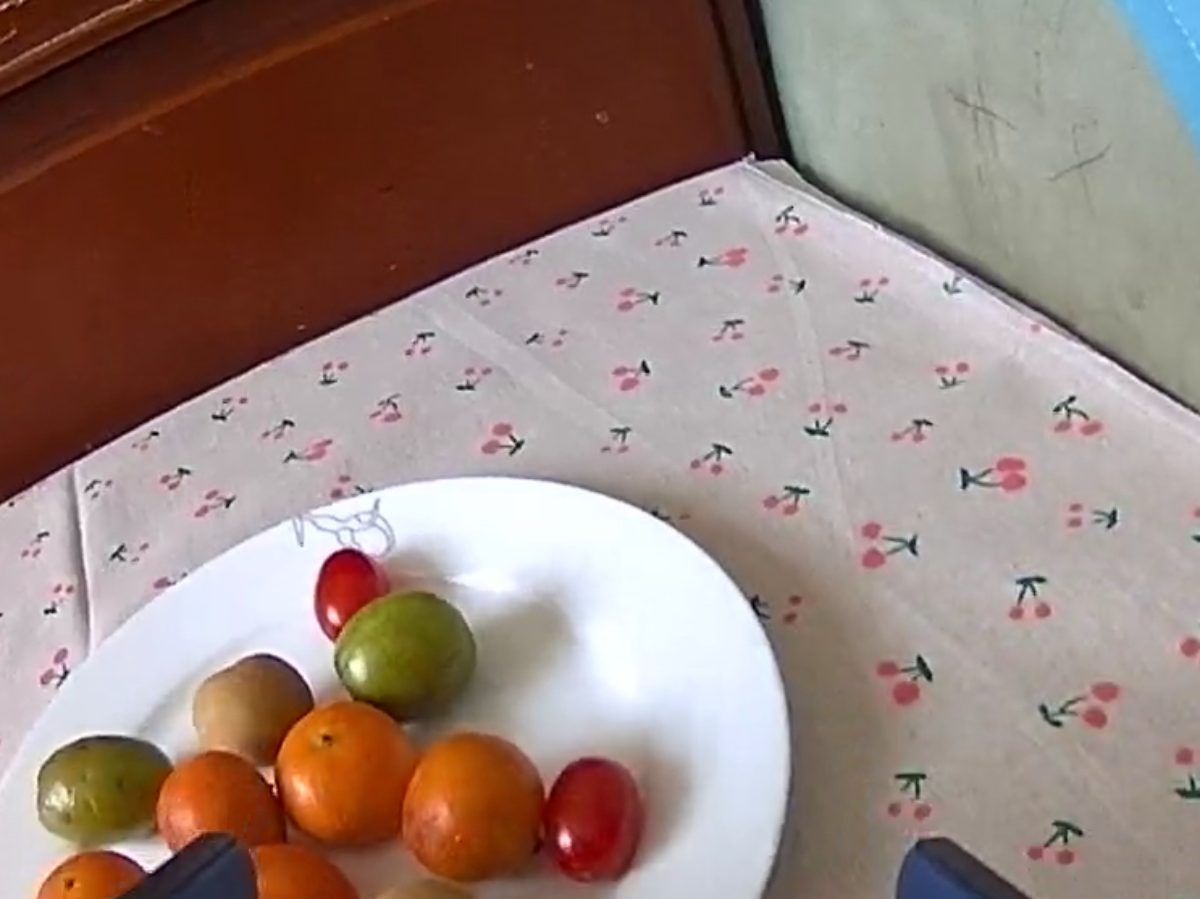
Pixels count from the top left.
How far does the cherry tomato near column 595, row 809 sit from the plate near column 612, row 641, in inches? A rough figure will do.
2 inches or so.
